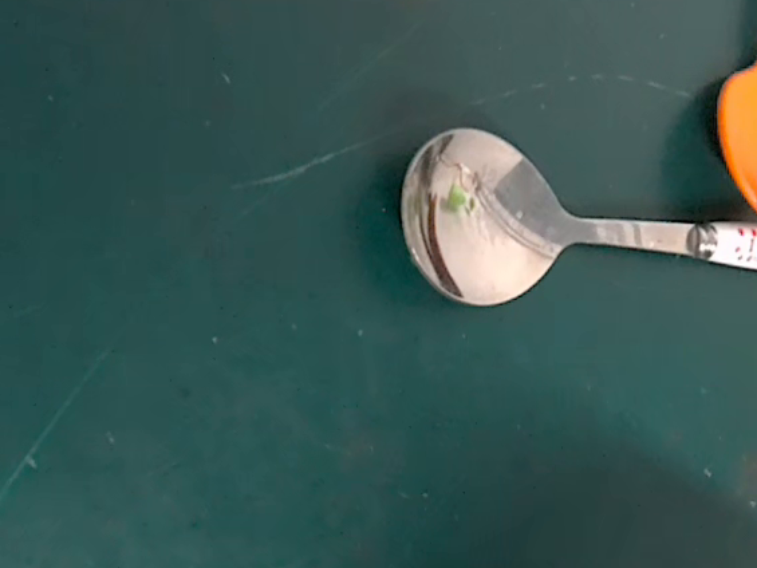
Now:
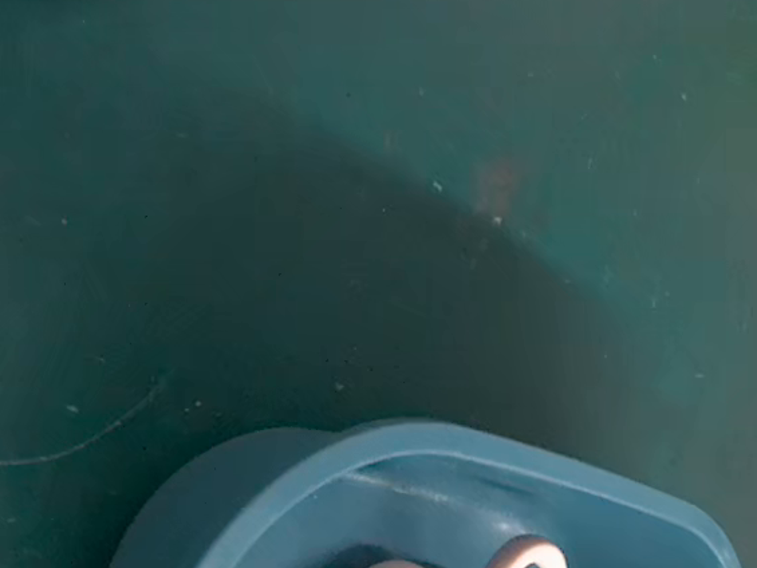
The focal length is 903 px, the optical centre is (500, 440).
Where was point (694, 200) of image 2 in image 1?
out of view
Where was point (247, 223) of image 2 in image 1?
[557, 500]
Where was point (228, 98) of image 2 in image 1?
[557, 397]
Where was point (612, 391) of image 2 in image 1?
out of view
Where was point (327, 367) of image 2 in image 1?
out of view
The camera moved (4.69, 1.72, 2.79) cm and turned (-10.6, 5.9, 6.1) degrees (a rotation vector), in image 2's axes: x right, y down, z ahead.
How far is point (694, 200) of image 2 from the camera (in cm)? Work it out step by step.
Same point in image 1: out of view, so can't triangulate
Depth by eye ≈ 29.4 cm
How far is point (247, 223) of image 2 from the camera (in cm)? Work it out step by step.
Same point in image 1: (557, 500)
Lens distortion: small, but non-square pixels can throw off triangulation
Depth by eye ≈ 20.3 cm
